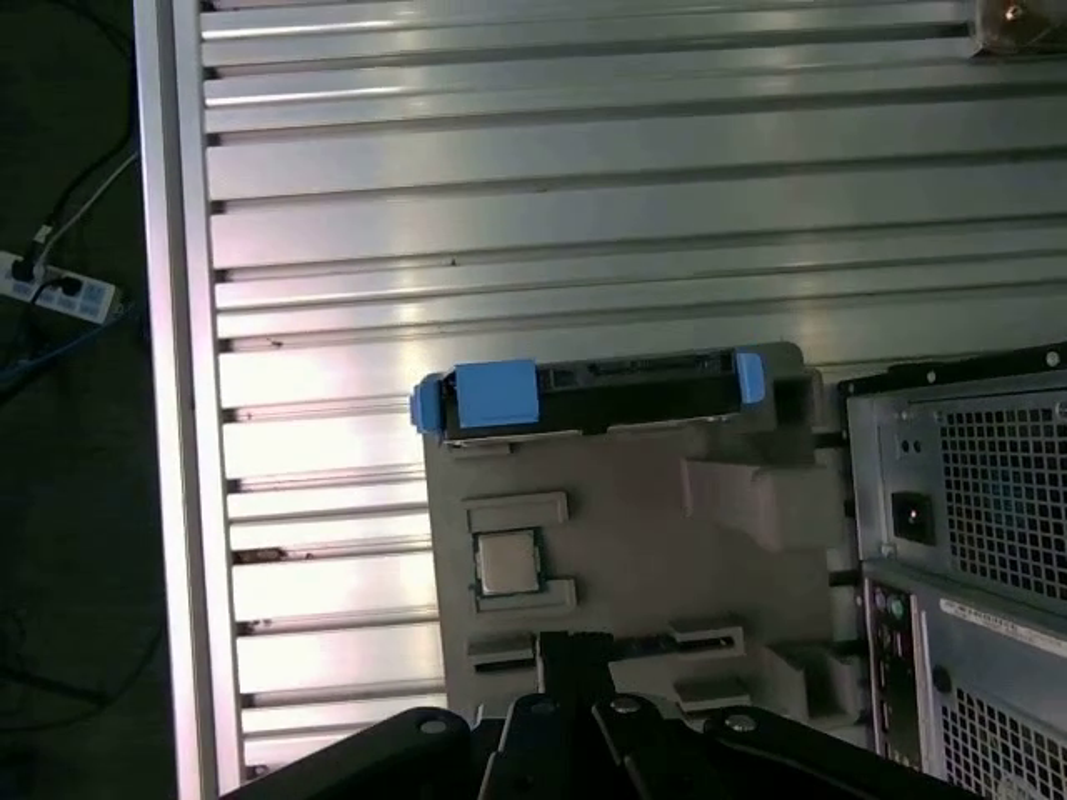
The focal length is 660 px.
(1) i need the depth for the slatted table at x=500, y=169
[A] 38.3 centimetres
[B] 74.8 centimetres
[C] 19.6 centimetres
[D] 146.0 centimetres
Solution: A
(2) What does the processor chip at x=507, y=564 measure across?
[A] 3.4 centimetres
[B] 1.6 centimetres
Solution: A
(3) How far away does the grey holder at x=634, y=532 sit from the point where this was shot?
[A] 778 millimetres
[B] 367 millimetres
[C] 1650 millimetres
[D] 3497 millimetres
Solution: B
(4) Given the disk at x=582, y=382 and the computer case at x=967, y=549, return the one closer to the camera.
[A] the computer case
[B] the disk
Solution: B
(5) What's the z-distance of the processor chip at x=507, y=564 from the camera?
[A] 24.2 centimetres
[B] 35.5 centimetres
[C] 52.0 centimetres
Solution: B
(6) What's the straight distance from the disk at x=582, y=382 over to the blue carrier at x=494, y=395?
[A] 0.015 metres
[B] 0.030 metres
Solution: B
